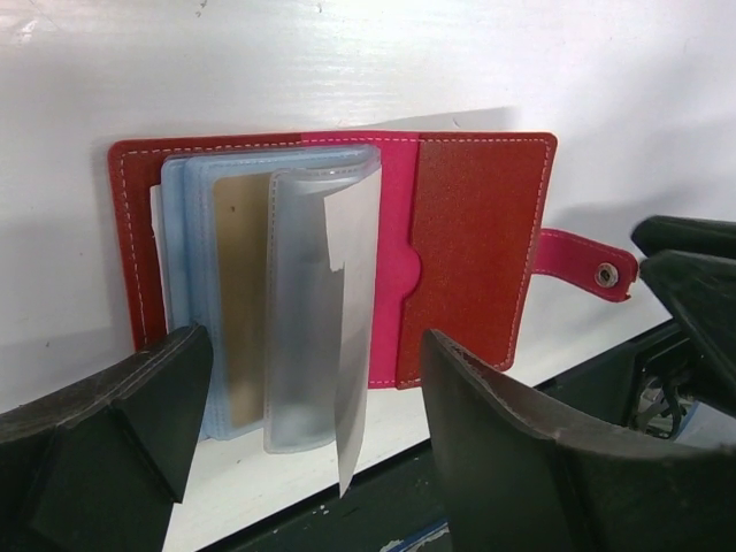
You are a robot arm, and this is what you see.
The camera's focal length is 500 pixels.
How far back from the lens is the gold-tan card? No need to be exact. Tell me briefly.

Somewhere near 132mm.

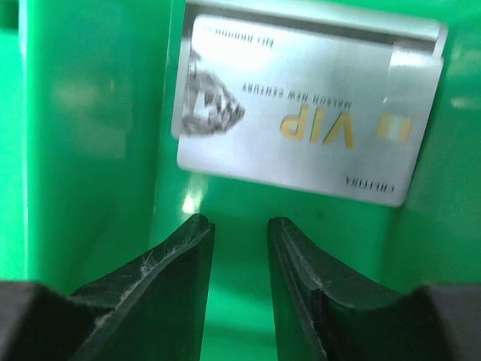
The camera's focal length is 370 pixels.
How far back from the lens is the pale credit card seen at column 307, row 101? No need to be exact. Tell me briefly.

Somewhere near 128mm.

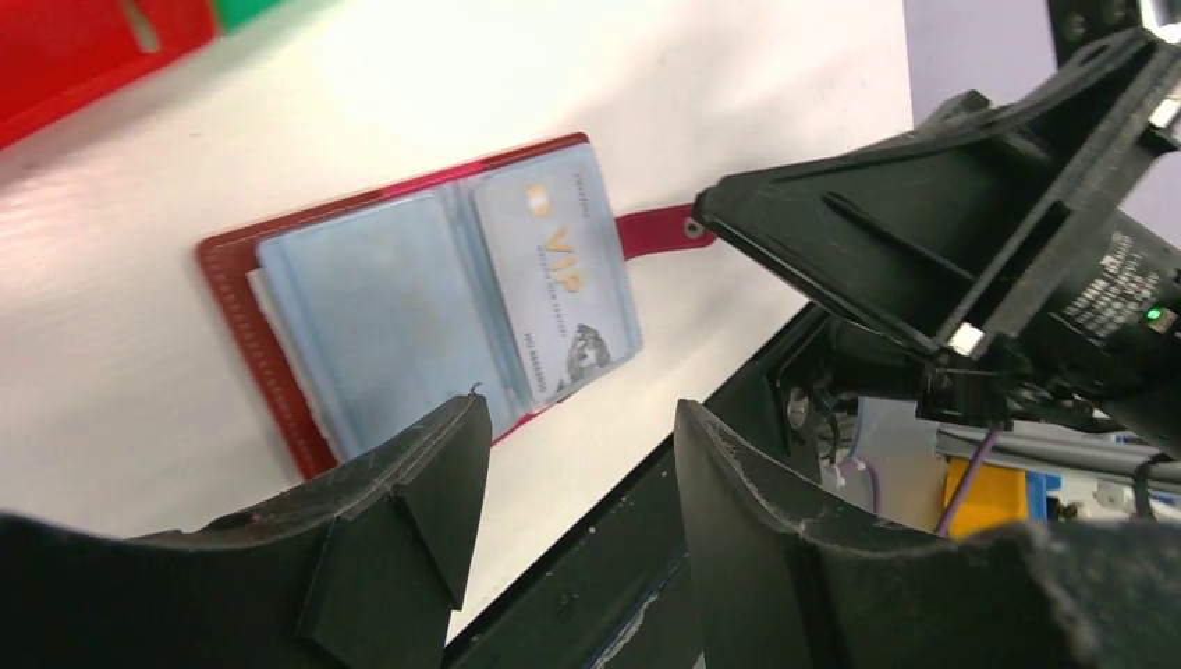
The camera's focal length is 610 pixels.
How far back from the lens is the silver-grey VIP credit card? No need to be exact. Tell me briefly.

Somewhere near 243mm.

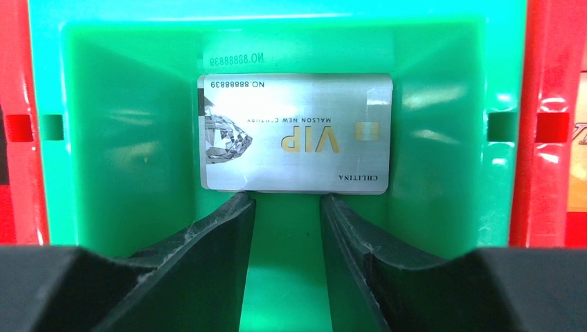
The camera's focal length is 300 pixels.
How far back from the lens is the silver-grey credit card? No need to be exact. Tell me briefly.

Somewhere near 132mm.

